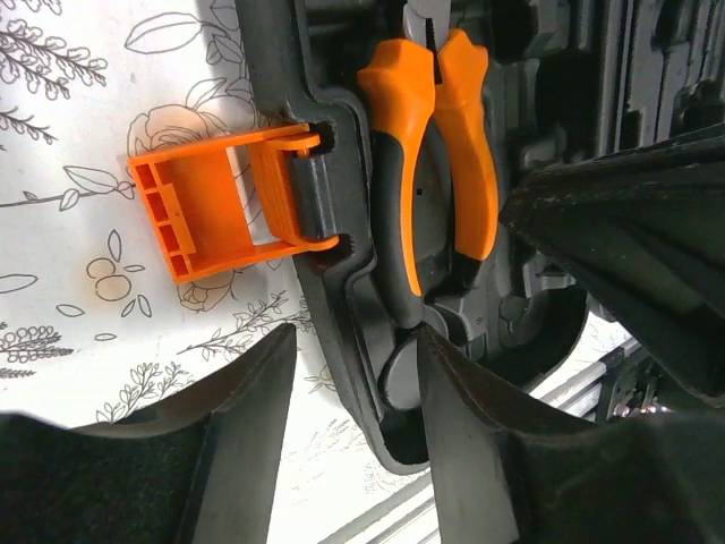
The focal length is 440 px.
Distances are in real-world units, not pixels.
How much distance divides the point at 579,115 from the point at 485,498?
0.576ft

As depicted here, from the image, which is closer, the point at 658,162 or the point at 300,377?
the point at 658,162

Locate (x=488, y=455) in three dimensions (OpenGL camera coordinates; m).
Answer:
(0.018, -0.026, -0.065)

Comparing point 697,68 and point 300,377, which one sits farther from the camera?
point 697,68

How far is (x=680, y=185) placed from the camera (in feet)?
0.341

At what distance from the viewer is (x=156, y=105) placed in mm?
117

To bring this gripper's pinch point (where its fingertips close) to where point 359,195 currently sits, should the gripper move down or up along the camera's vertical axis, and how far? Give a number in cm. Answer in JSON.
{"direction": "up", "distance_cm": 4.1}

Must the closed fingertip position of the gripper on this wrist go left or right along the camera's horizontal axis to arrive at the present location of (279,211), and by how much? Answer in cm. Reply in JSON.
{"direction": "left", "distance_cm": 2.1}

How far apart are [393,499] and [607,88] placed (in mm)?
219

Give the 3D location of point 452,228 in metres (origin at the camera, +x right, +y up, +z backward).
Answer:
(0.034, 0.019, -0.171)

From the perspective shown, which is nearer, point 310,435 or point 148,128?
point 148,128

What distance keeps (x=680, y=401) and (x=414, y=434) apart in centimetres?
32.2

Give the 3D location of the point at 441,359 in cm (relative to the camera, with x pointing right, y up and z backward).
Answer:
(1.9, -2.0, -10.9)

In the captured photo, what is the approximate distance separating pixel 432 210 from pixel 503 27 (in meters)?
0.074

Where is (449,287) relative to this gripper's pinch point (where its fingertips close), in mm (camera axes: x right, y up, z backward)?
(39, 15, -38)

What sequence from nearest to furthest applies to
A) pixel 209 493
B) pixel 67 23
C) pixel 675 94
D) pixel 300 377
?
pixel 209 493, pixel 67 23, pixel 300 377, pixel 675 94

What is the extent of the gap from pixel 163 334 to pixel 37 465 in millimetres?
105

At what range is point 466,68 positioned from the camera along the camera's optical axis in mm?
130

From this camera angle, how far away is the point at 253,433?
91 millimetres

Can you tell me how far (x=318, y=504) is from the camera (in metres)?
0.199

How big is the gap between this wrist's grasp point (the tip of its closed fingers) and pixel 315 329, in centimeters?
1.8

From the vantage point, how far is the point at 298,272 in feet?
0.479

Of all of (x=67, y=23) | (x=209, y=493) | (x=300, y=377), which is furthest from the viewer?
(x=300, y=377)

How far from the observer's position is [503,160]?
188 millimetres

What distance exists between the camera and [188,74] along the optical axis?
4.68 inches

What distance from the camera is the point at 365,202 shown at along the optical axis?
125 millimetres

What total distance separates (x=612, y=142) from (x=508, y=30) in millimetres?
74
